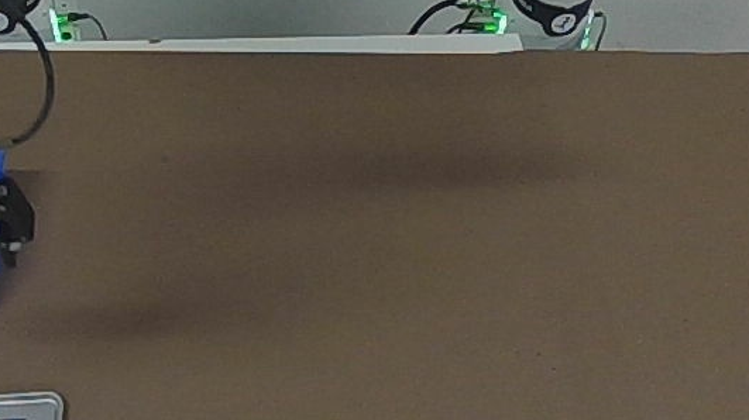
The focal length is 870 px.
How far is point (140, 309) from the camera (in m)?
0.994
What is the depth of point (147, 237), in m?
1.052
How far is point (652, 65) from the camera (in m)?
1.233
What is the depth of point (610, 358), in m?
0.964
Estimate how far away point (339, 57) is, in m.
1.240
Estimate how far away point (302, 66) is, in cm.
122.8
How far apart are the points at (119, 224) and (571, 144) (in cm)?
59.6
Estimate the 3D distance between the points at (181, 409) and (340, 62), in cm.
56.0
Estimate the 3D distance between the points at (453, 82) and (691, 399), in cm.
51.5
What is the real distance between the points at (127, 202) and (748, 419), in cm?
74.3
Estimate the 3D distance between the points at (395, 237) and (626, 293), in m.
0.275
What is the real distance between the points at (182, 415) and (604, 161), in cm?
63.4
